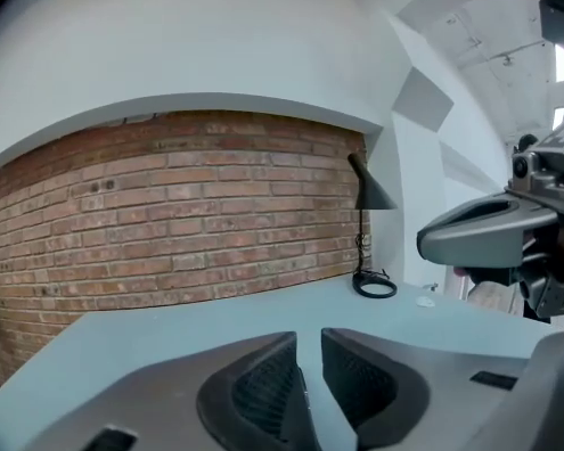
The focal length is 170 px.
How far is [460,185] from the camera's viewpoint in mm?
1164

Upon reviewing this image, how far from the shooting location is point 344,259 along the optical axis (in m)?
0.726

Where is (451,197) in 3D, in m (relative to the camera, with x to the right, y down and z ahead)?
(1.477, -0.288, 1.089)

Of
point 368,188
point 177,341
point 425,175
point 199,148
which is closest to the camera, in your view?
point 177,341

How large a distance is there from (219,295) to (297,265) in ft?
1.036

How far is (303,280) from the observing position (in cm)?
66.9

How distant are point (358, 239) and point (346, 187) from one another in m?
0.256

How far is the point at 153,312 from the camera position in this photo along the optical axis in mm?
478

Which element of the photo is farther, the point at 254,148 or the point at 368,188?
the point at 254,148

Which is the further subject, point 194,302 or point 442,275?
point 442,275

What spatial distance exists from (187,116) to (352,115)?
2.044 feet

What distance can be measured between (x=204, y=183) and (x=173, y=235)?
7.94 inches

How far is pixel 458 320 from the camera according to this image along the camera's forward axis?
0.246 meters

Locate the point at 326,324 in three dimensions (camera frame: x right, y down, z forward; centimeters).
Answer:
(10.5, 24.4, 37.2)

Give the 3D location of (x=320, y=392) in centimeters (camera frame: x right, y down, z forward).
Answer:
(5.1, 25.4, 18.8)

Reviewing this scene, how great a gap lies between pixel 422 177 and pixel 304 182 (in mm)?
552

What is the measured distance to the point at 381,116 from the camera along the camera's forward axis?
63.9cm

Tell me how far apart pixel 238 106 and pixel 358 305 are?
0.753 m

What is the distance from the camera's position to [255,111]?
0.573 m

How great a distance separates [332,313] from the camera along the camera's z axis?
41.8 centimetres

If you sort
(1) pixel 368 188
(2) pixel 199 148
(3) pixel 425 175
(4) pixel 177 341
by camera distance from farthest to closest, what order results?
(3) pixel 425 175 > (2) pixel 199 148 > (1) pixel 368 188 > (4) pixel 177 341

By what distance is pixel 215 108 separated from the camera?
1.764 ft

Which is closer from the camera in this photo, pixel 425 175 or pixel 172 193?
pixel 172 193
